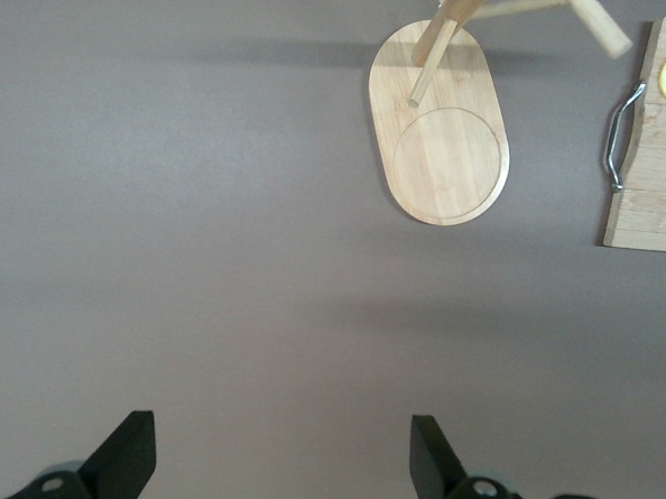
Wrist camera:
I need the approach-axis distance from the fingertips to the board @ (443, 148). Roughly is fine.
approx. 13 in

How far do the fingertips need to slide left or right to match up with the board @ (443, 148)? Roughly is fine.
right by 6 in

